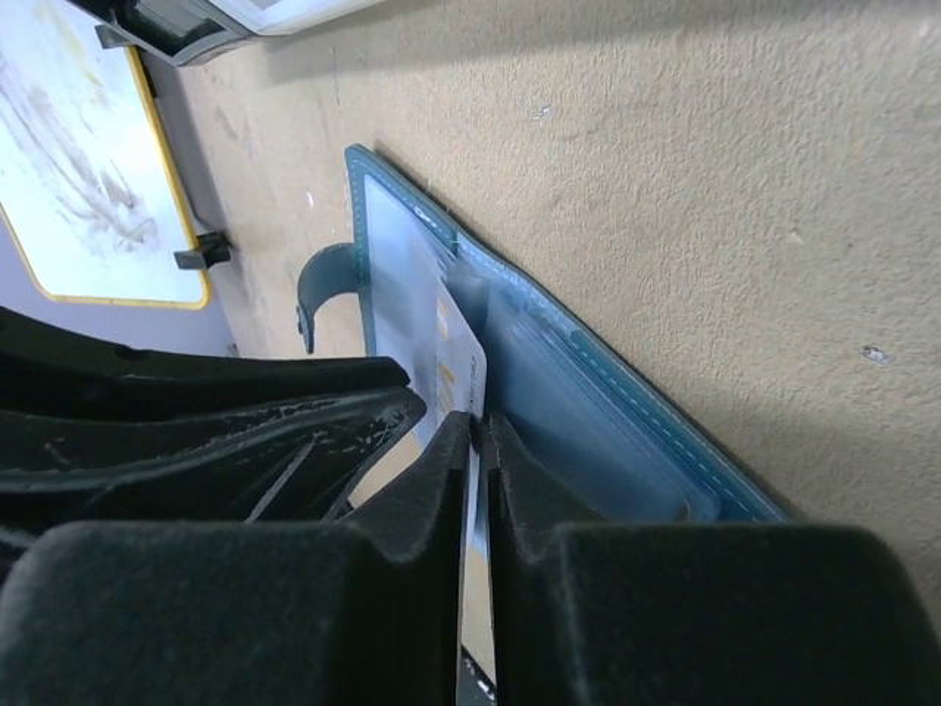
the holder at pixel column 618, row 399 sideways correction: right by 2.9 cm
